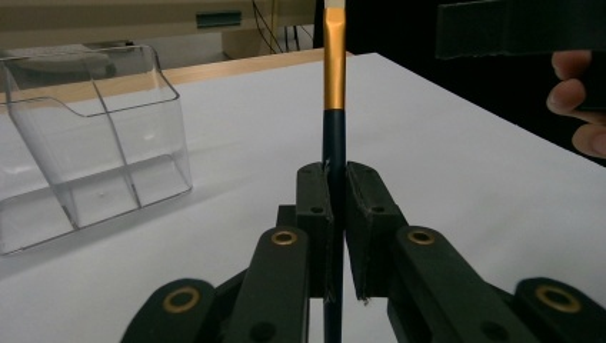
<question>The spot at (x=246, y=52) closer than the spot at (x=103, y=293)? (Y/N)</question>
<answer>N</answer>
<question>Estimate the camera's range to the brush at (x=333, y=107). (Unit: inches) Just the number.</question>
<answer>3</answer>
<question>Is it the case that the spot at (x=190, y=53) is closer to the camera than the spot at (x=297, y=265)? (Y/N)</question>
<answer>N</answer>
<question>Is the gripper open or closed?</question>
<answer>The gripper is closed around the object it is holding.</answer>
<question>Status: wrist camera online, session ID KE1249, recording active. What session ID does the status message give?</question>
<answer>The session ID is KE1249.</answer>
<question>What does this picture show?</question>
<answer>A black gripper holds an upright paintbrush over a white-covered table, with a clear divided plastic container on the left and a person's fingers at the right edge.</answer>
